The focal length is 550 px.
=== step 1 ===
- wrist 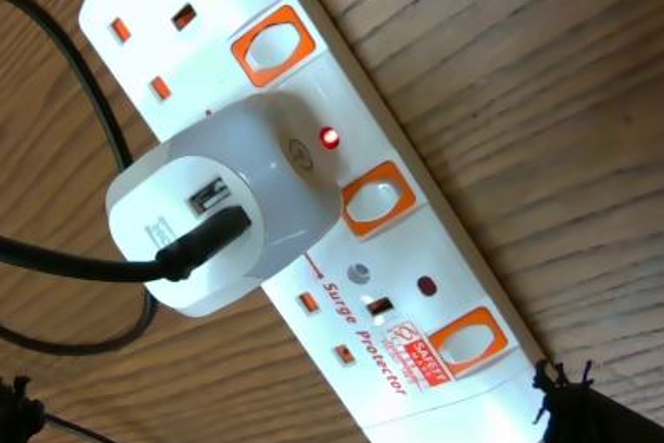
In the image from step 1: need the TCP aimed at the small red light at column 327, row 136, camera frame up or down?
Up.
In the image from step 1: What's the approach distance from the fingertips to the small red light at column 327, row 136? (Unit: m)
Around 0.084 m.
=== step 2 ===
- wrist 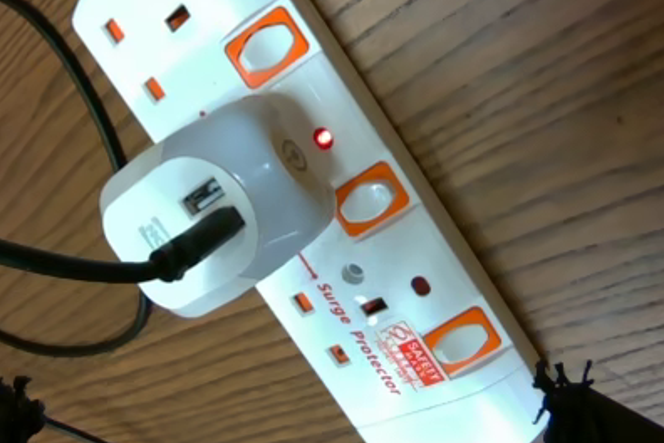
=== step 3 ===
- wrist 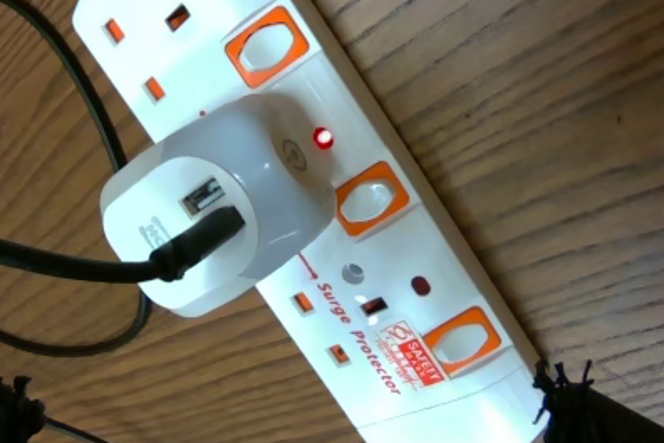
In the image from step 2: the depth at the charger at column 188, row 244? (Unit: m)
Around 0.126 m.
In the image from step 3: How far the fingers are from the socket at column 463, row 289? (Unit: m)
Around 0.091 m.
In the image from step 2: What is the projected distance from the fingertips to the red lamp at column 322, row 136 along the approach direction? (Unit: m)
Around 0.084 m.
